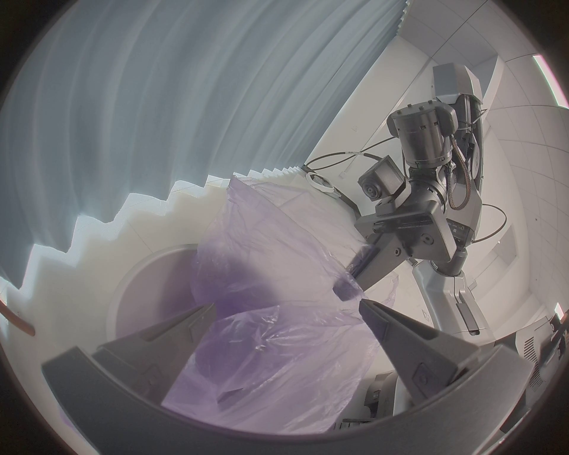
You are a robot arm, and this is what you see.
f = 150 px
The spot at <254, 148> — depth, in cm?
83.7

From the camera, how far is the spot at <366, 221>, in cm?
14.8

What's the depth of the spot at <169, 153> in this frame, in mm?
377

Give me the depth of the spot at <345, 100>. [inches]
58.2

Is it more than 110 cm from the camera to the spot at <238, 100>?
no

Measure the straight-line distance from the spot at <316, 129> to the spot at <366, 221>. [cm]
170.7

